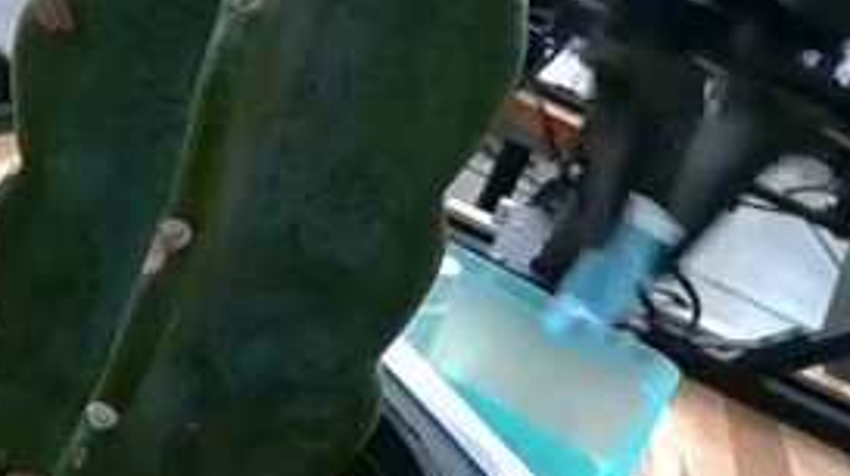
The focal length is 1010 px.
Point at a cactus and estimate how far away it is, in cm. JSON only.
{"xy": [350, 32], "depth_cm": 13.3}
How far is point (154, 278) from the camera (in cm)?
13.4
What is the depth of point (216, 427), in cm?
16.0
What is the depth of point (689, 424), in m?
0.679
